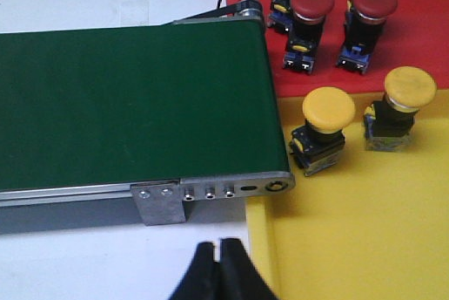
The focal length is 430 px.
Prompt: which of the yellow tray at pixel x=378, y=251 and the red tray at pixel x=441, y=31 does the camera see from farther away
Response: the red tray

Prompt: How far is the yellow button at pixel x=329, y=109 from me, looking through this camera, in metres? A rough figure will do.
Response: 0.31 metres

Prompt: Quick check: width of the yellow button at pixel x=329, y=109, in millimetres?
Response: 37 millimetres

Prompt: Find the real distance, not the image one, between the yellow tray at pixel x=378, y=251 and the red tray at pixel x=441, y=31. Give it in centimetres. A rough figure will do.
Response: 26 centimetres

